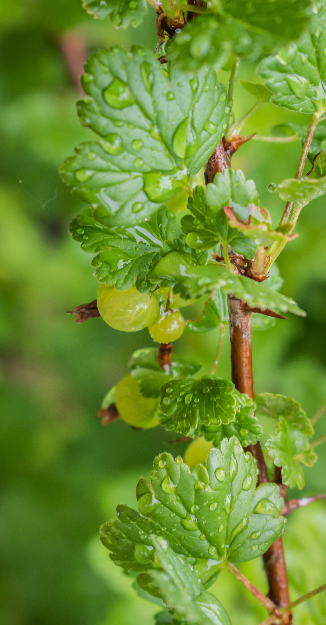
### The young leaf at pixel 199,513 — real length? I need it in mm.
The physical length of the young leaf at pixel 199,513 comes to roughly 31 mm.

### How wide does the hand have to open to take the unripe gooseberry at pixel 127,308? I need it in mm.
The width across the unripe gooseberry at pixel 127,308 works out to 11 mm.

### Let me know the depth of the green stem at pixel 288,207. I need it in mm.
The distance between the lens and the green stem at pixel 288,207 is 116 mm.

### Before I go further, how long is the green stem at pixel 288,207? I need it in mm.
Measured along its longest side, the green stem at pixel 288,207 is about 29 mm.

### Can you measure the unripe gooseberry at pixel 127,308 to the brown woody stem at pixel 248,386? I need it in mm.
The segment joining the unripe gooseberry at pixel 127,308 and the brown woody stem at pixel 248,386 has a length of 28 mm.

